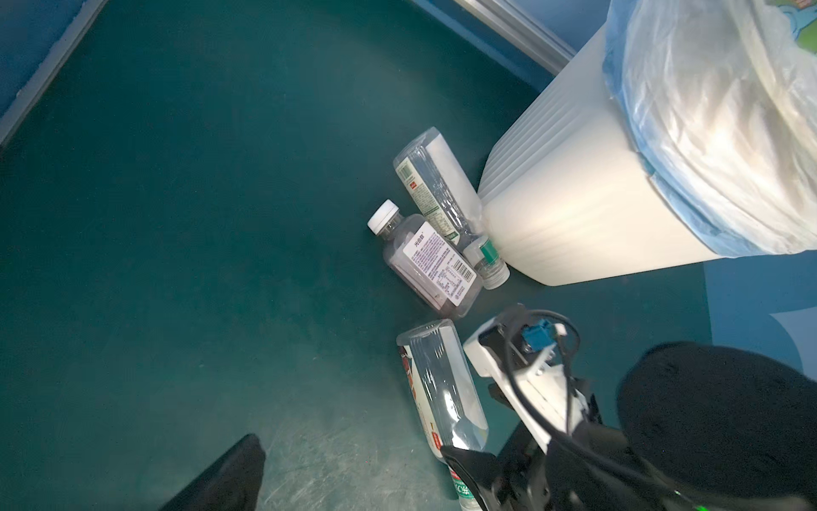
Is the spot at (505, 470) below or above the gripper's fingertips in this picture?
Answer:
below
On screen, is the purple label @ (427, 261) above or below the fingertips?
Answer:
above
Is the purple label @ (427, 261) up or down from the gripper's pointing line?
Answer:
down
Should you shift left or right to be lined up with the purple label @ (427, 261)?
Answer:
right
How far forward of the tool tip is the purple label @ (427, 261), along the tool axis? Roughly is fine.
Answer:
0.25 meters
